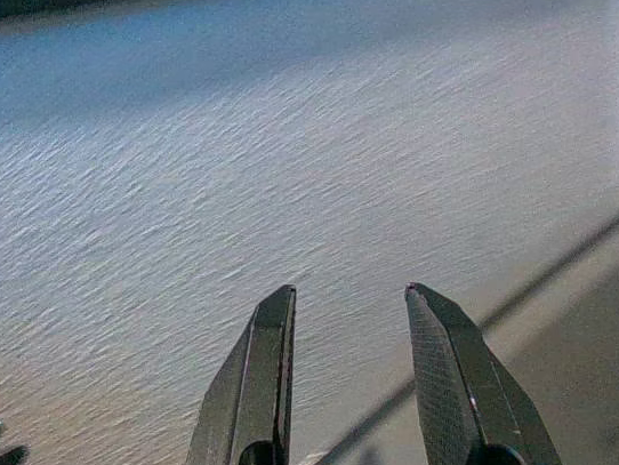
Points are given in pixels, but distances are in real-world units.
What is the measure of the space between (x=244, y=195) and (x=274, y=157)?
1.14 inches

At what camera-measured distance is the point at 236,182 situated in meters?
0.26

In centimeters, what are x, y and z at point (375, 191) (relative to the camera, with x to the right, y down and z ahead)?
(4.4, -2.8, 31.3)

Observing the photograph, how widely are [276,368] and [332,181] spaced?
8.82 inches

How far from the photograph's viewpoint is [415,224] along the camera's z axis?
332mm

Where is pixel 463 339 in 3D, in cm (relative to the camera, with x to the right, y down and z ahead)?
(2.8, 1.9, 8.3)

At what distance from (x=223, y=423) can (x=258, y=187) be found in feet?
0.68

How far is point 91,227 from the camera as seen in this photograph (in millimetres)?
230

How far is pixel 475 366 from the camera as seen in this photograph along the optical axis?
0.08 metres

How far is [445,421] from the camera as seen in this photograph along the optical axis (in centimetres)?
7.7

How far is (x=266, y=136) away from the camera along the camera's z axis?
0.27 meters

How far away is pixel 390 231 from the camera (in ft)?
1.06

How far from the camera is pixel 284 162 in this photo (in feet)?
0.90

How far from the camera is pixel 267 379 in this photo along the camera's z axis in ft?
0.25

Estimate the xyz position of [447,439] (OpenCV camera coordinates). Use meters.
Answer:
(0.023, 0.034, 0.076)
